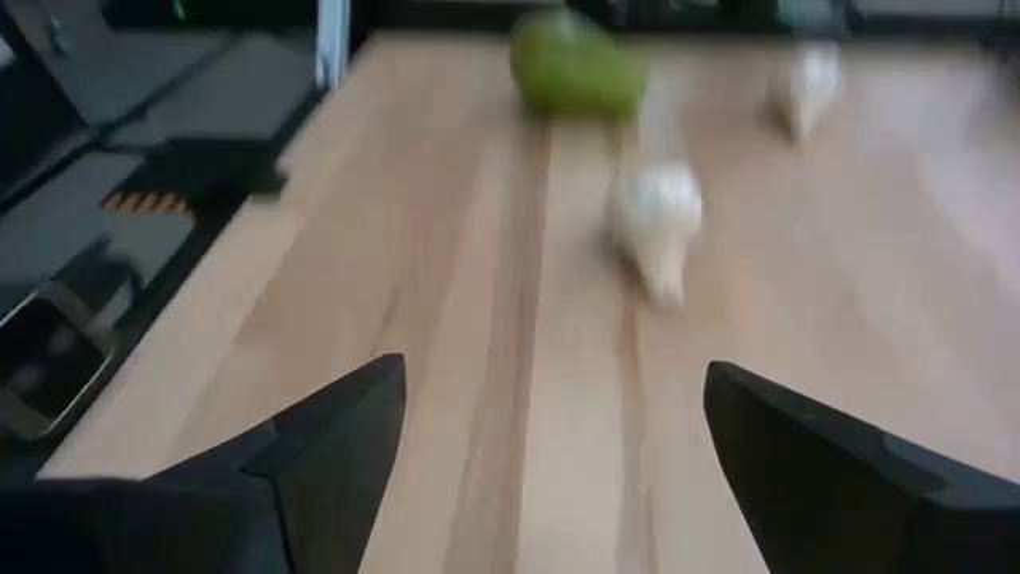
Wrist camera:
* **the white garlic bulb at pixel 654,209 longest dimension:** 6.8 centimeters
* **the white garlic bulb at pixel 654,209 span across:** 4.4 centimeters
